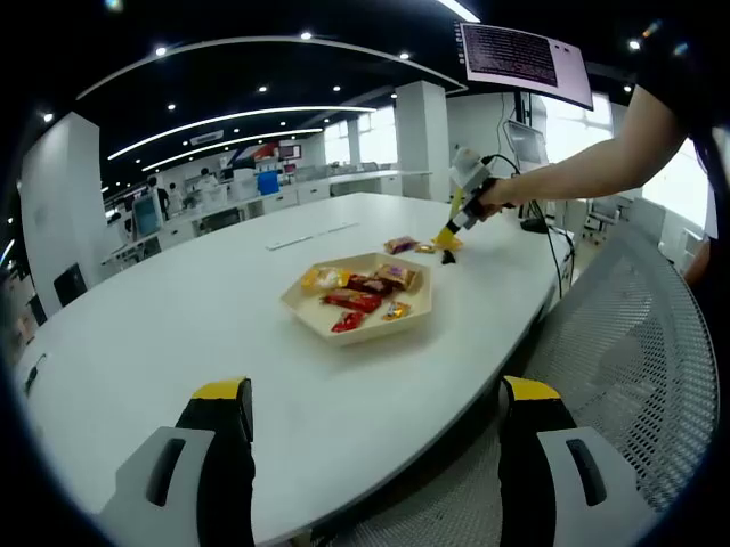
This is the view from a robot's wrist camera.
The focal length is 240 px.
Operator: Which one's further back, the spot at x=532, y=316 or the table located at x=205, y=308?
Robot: the table located at x=205, y=308
